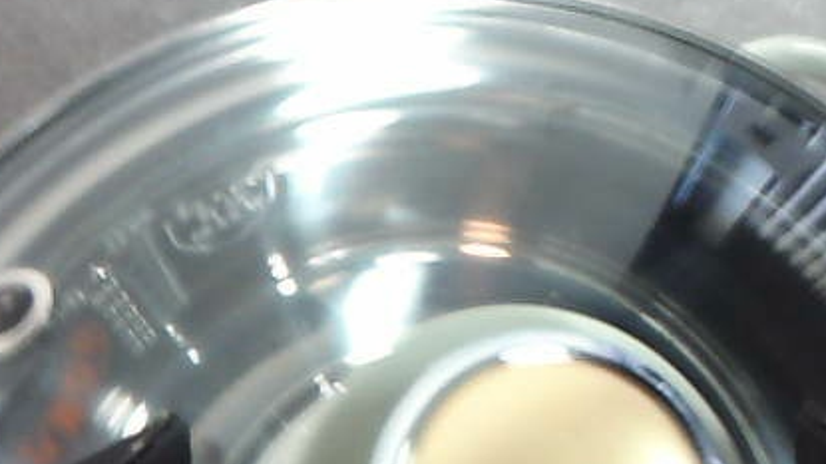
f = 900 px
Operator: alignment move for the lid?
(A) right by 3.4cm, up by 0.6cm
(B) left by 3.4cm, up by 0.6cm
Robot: B
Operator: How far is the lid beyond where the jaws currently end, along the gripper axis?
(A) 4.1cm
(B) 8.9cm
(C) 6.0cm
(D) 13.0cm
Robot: B
